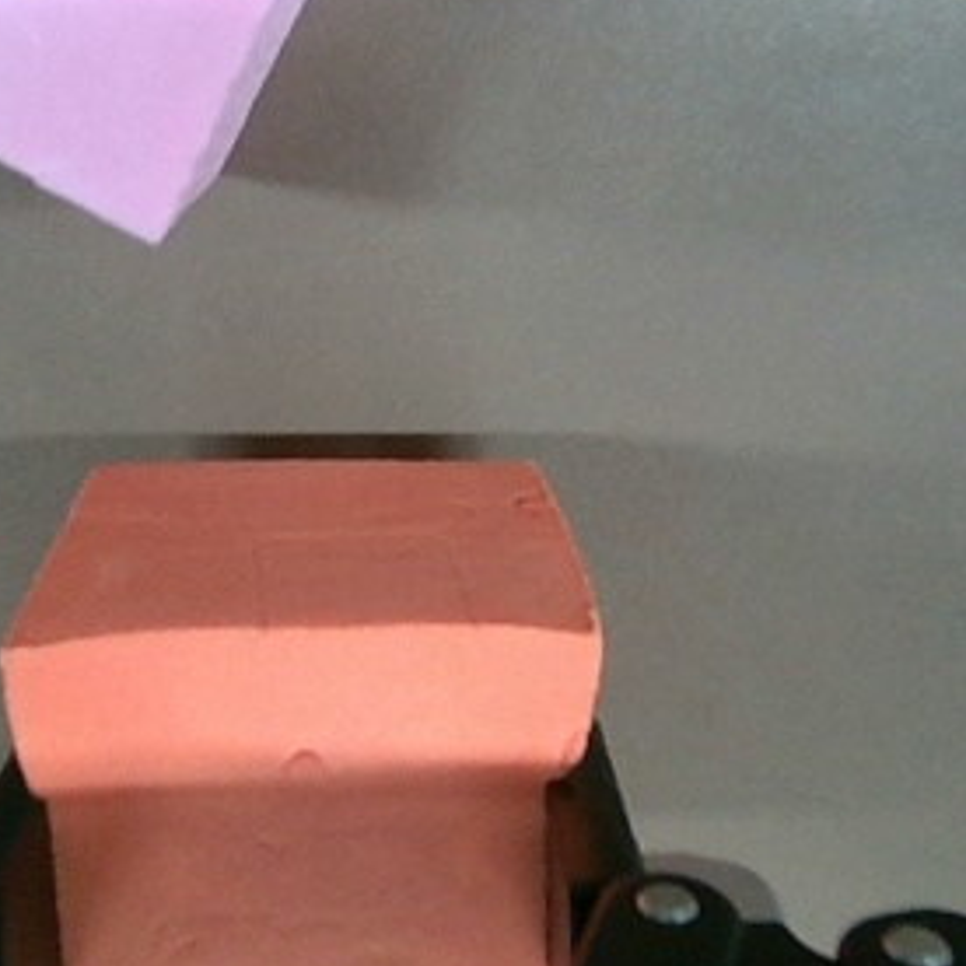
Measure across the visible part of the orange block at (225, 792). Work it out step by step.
Real span ≈ 5.2 cm
Endpoints: (40, 792), (540, 792)
Apparent span = 540 - 40 = 500 px
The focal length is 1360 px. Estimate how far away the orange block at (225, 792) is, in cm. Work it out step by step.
Distance = focal length * real span / apparent span = 1360 * 5.2 / 500 = 14.1 cm
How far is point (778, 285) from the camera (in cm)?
20.7
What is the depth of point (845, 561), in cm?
21.6
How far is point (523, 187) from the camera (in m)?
0.204
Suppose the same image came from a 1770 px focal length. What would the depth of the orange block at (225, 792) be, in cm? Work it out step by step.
Distance = focal length * real span / apparent span = 1770 * 5.2 / 500 = 18.4 cm
